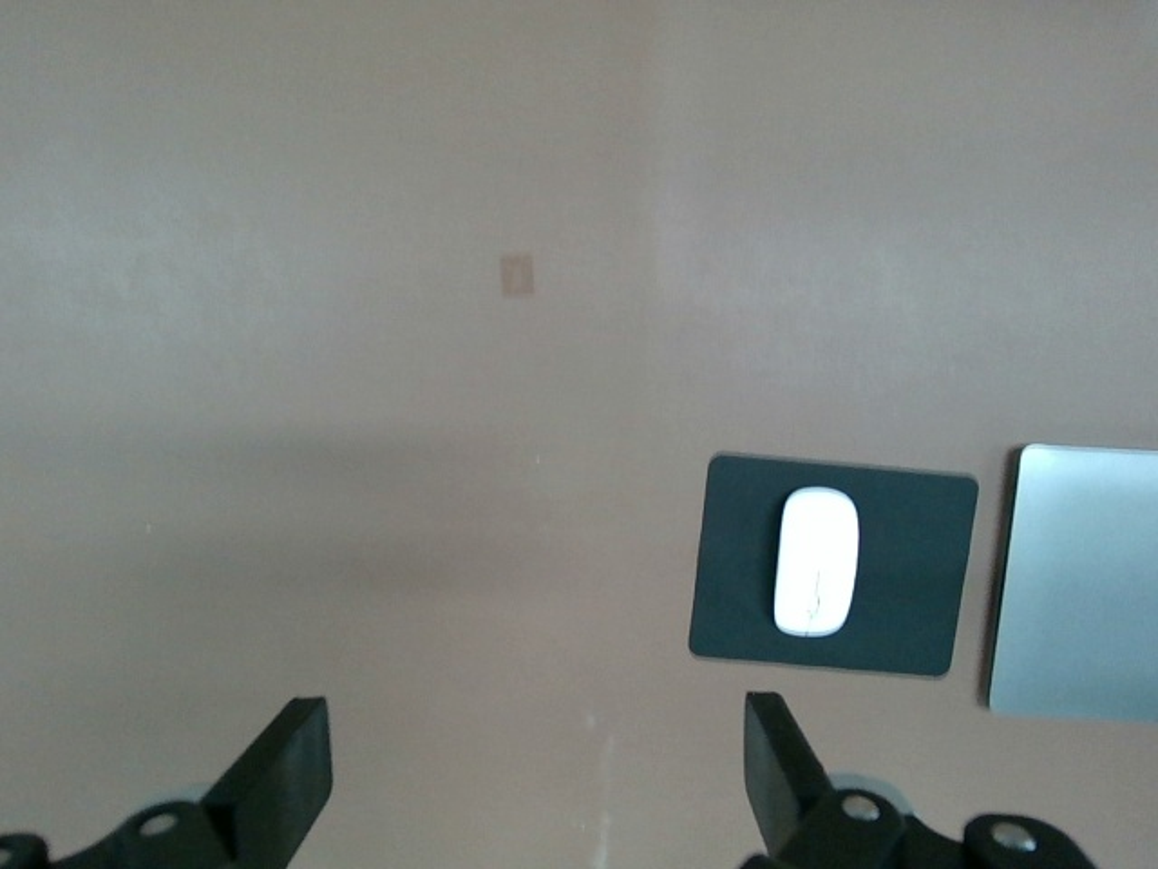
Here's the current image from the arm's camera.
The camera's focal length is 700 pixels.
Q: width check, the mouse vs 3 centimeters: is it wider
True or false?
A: True
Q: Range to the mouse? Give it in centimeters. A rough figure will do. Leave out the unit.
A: 53
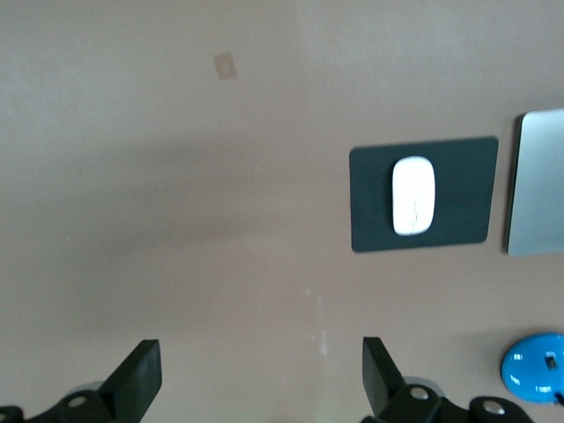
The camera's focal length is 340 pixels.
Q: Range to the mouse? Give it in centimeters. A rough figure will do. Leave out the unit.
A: 49
